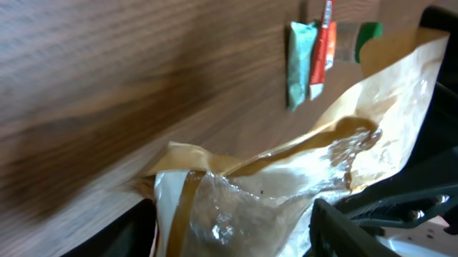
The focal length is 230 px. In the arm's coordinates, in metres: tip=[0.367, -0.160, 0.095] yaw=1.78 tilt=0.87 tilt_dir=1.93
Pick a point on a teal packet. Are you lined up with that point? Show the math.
Teal packet: pixel (304, 32)
Going straight down, the gripper lands at: (227, 211)
Offset right in the picture ~ 0.254 m
Offset up in the picture ~ 0.084 m
Picture right, in the arm's axes = (cos(yaw), sin(yaw)) = (cos(1.78), sin(1.78)) = (-0.208, 0.978)
Picture up, in the arm's axes = (-sin(yaw), cos(yaw)) = (-0.978, -0.208)
Move = offset right * picture right + offset up * picture up = 0.254 * (-0.208, 0.978) + 0.084 * (-0.978, -0.208) = (-0.135, 0.231) m
Goal = tip + move = (0.367, -0.160) + (-0.135, 0.231) = (0.232, 0.071) m
Distance to move = sqrt((-0.135)**2 + 0.231**2) = 0.268 m
Lined up (within 0.02 m)? 0.268 >= 0.02, so no
